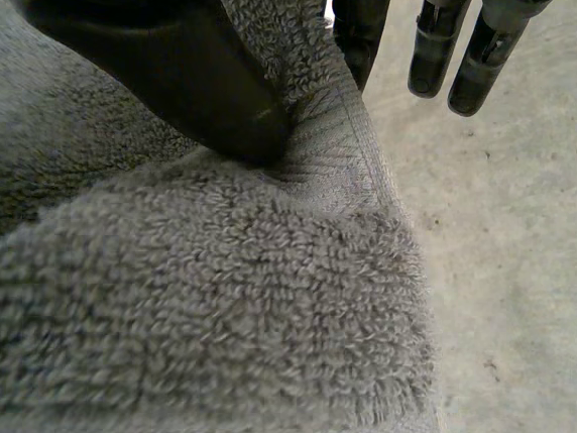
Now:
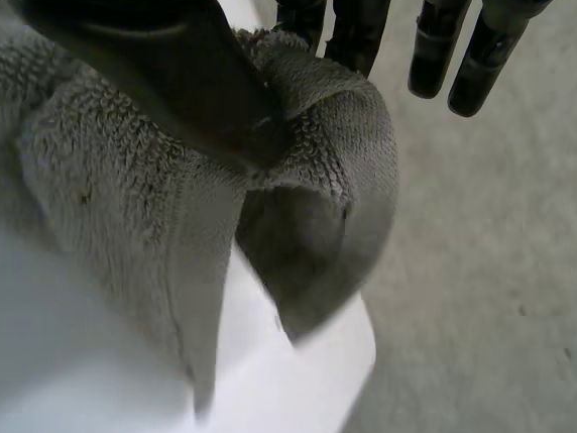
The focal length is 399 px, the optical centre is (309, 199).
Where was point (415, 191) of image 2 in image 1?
[519, 390]
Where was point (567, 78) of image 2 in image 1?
out of view
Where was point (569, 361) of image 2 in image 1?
out of view
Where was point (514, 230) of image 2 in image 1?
out of view
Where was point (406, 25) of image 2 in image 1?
[534, 205]
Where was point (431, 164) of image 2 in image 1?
[543, 365]
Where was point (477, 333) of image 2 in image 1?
out of view
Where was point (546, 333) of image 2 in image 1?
out of view
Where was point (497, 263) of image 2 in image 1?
out of view
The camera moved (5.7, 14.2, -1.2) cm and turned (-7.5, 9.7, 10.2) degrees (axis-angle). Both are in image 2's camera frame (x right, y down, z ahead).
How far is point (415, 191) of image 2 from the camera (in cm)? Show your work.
Match in image 1: (519, 390)
Lens distortion: small
Without the rotation = (519, 390) rotated by (7.5, -9.7, -10.2) degrees = (454, 289)
Disparity in y = 289 − 191 = 98 px
Pixels from centre = 289 − 199 = 90 px
Depth = (focal length × move down − pixels from centre × move ahead) / disparity = (399 × 14.2 − 90 × (-1.2)) / 98 = (5665.8 − (-108)) / 98 = 5773.8 / 98 = 58.9 cm
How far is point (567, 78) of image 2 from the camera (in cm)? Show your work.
Match in image 1: out of view, so can't triangulate
Depth ≈ 49.6 cm
